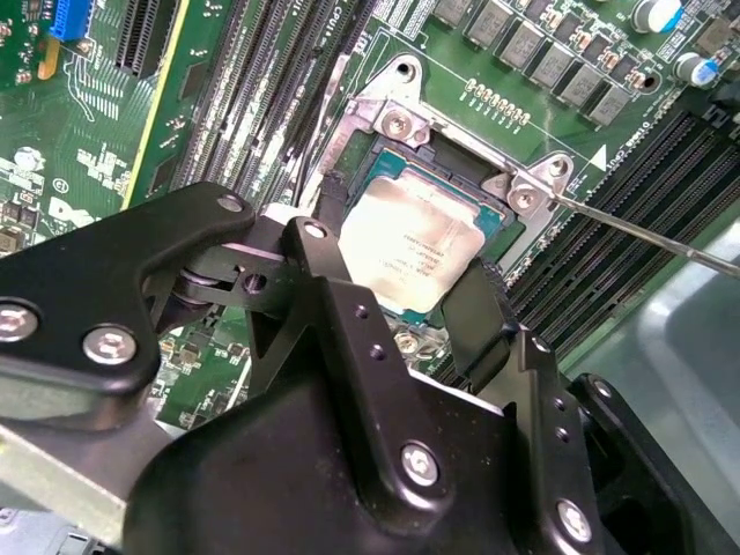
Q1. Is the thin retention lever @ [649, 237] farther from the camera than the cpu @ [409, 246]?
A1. no

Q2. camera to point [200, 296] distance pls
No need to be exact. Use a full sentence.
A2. The photo places point [200, 296] at a depth of 104 mm.

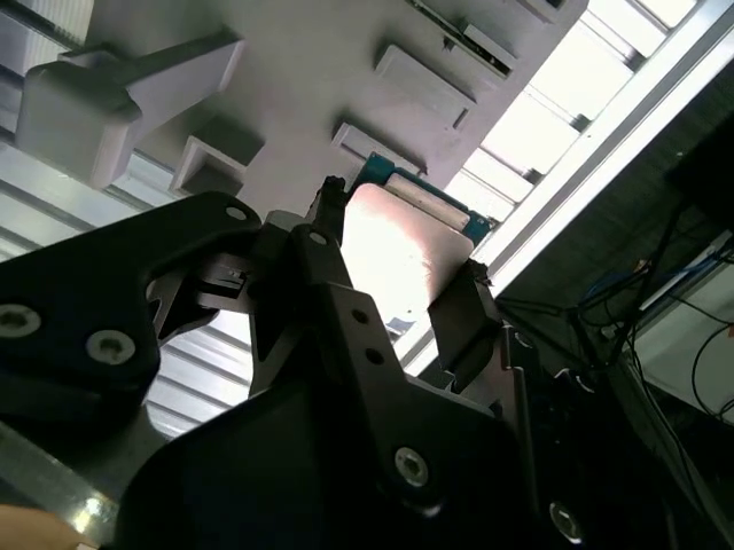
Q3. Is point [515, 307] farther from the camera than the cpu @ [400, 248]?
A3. yes

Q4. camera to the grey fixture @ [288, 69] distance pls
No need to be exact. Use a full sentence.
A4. The photo places the grey fixture @ [288, 69] at a depth of 252 mm.

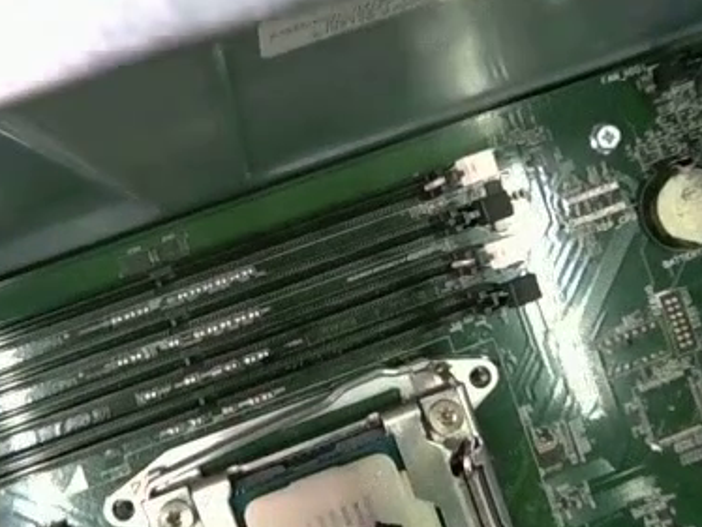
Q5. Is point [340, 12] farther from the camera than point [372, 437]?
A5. no

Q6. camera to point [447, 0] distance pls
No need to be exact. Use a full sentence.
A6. The photo places point [447, 0] at a depth of 90 mm.

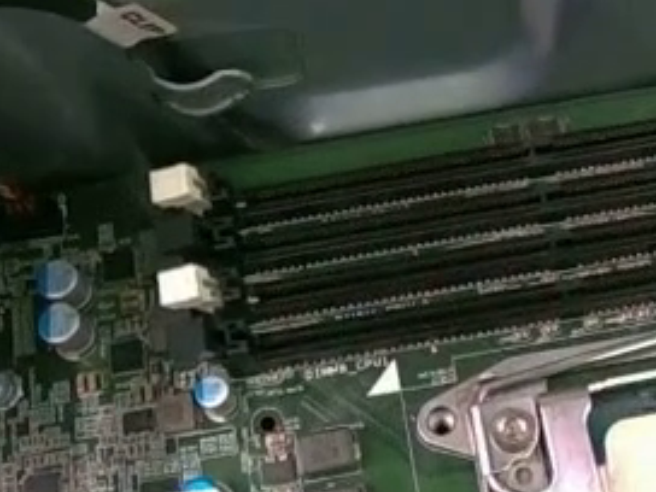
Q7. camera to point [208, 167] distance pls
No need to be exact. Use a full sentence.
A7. The photo places point [208, 167] at a depth of 203 mm.

